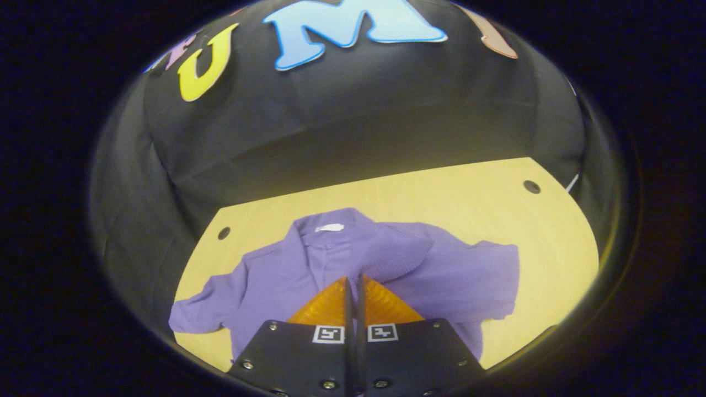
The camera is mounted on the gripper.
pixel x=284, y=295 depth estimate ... 0.231 metres
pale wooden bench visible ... true
